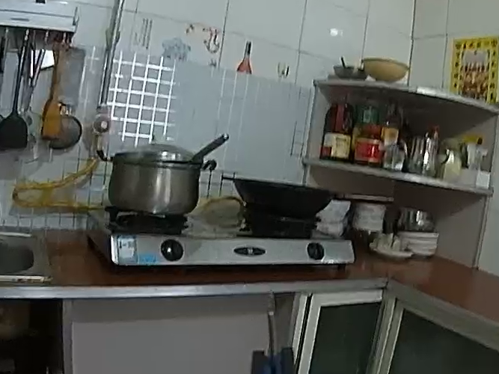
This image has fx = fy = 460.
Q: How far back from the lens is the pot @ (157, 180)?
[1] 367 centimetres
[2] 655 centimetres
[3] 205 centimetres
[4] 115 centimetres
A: 4
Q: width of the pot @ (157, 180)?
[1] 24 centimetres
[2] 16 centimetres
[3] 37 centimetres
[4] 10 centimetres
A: 1
